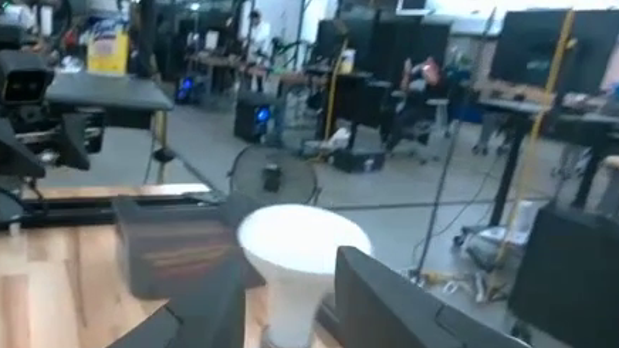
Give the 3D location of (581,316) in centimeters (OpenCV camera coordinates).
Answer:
(116.9, 61.9, 212.9)

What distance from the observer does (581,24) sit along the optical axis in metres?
2.354

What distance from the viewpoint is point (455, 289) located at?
266.4 cm

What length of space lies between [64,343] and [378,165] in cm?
472.8

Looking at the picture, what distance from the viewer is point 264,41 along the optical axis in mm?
5401

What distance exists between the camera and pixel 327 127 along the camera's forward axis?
16.679ft

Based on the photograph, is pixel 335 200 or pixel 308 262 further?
pixel 335 200

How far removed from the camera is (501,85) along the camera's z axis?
2694mm

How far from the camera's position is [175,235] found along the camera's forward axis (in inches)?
19.87

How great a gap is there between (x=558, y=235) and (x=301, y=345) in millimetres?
2172

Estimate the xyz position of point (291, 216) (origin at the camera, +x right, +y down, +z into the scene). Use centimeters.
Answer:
(-1.4, 3.1, 33.5)

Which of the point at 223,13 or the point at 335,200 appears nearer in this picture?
the point at 335,200

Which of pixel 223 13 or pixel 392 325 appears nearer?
pixel 392 325

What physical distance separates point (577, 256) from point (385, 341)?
238.2cm

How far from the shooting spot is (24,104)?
463 millimetres

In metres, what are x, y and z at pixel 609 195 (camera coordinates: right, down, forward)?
(1.408, 0.104, 2.356)

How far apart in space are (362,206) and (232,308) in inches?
149.57

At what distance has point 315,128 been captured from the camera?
215.16 inches

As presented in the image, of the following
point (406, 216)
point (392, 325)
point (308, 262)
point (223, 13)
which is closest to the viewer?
point (392, 325)

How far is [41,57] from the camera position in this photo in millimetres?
467

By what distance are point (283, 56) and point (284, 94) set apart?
0.441m

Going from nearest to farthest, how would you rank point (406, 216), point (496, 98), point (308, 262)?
point (308, 262)
point (496, 98)
point (406, 216)

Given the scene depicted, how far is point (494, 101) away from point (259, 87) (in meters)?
3.421
